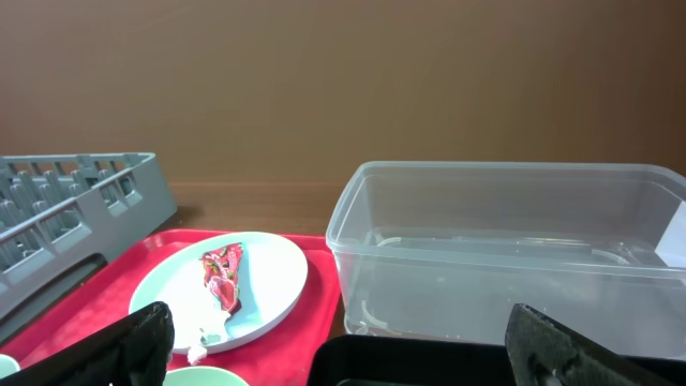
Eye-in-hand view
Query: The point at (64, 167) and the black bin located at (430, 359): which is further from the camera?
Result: The point at (64, 167).
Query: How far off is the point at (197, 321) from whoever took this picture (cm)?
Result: 34.2 centimetres.
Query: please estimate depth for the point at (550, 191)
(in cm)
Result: 37.9 centimetres.
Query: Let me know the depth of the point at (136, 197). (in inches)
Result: 19.5 inches.
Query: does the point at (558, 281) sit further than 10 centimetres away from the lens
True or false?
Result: True.
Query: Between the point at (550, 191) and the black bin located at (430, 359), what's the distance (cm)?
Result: 23.9 centimetres.
